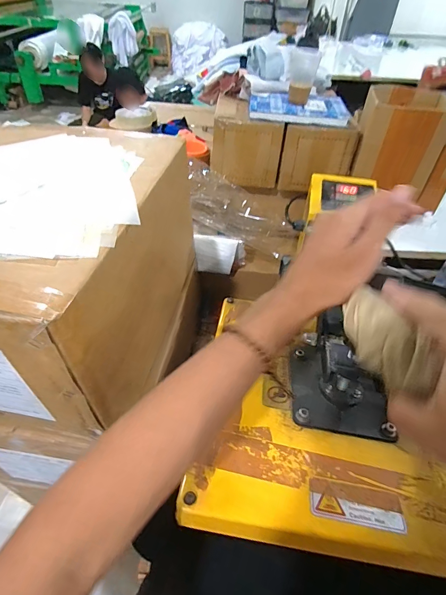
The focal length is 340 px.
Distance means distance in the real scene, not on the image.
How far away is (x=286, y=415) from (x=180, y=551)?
0.330 m

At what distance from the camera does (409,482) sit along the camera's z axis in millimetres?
385

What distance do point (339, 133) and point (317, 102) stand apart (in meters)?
0.099

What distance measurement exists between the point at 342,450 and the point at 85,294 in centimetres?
34.6

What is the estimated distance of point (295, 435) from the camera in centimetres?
42.7

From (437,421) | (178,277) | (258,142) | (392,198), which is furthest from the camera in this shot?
(258,142)

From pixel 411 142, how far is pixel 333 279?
23.10 inches

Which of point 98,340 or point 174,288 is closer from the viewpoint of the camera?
point 98,340

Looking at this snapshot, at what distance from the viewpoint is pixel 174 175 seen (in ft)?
1.806

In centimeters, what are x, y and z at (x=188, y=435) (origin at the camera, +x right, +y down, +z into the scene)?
(-2.5, 10.1, 24.9)

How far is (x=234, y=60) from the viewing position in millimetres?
826

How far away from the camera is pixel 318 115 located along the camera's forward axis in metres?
0.705

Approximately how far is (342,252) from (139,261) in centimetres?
27.5

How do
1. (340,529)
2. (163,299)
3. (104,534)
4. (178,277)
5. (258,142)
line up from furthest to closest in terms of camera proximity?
(258,142), (178,277), (163,299), (340,529), (104,534)

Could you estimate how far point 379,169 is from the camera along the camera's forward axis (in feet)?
2.386

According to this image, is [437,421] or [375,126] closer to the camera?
[437,421]

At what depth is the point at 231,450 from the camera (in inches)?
15.71

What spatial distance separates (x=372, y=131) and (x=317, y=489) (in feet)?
2.149

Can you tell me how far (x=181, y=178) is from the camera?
591mm

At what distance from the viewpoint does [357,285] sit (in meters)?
0.271

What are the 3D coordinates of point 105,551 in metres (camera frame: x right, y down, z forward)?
(-0.078, 0.170, 0.228)

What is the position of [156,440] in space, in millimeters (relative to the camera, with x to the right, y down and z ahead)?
(-46, 100, 239)

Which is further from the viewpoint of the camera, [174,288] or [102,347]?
[174,288]
